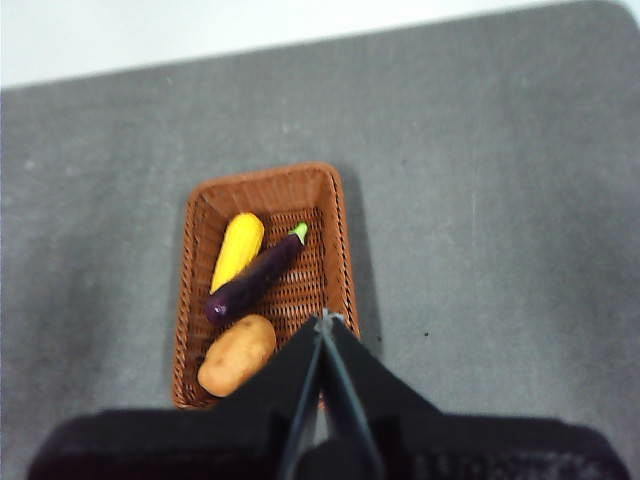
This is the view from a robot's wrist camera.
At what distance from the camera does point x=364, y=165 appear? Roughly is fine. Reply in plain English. The camera's distance to point x=364, y=165 comes out to 62cm.
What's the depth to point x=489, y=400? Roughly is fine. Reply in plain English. Point x=489, y=400 lies at roughly 47cm from the camera.
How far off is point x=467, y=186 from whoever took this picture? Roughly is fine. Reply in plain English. Point x=467, y=186 lies at roughly 59cm from the camera.
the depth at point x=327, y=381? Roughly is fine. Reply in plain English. Along the camera's viewing axis, point x=327, y=381 is 11cm out.
